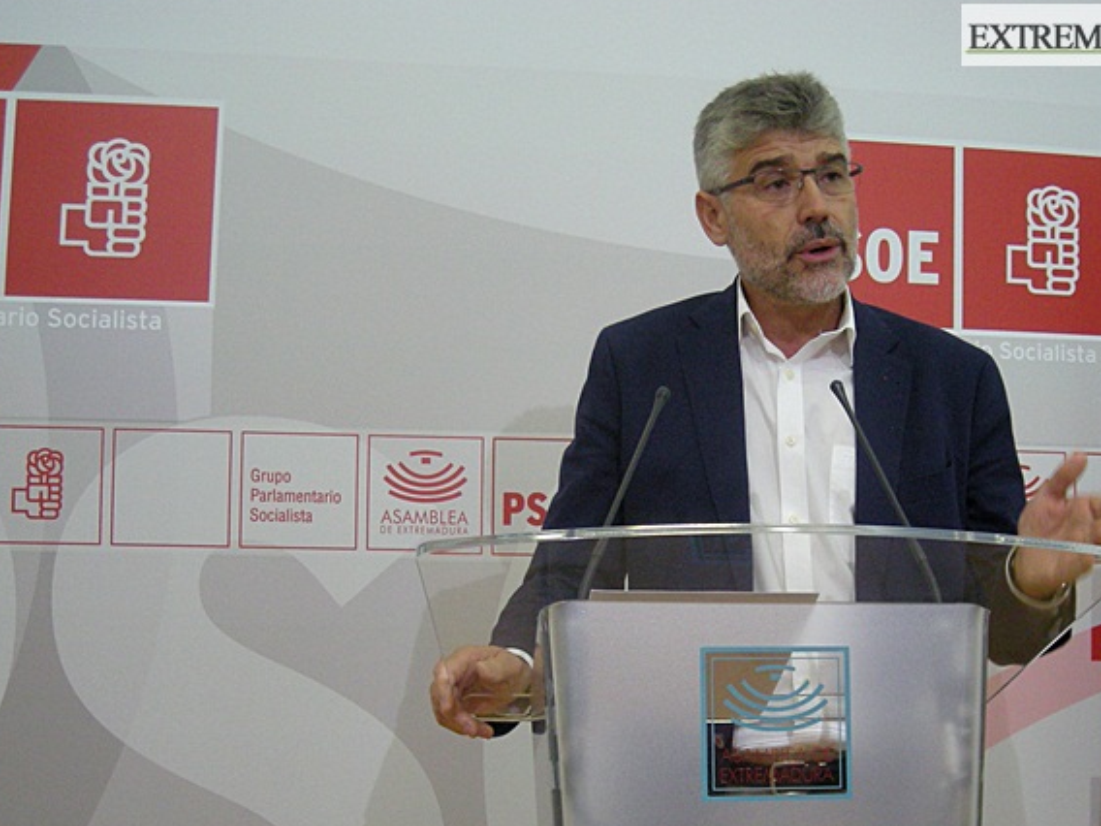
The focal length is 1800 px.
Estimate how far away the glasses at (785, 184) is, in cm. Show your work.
Endpoints: (712, 191), (858, 177)
Actual span ≈ 16.0 cm
Span in the image = √((858 − 712)² + (191 − 177)²) = 147 px
Distance from the camera = focal length × actual span / span in the image = 1800 × 16.0 / 147 = 195.9 cm
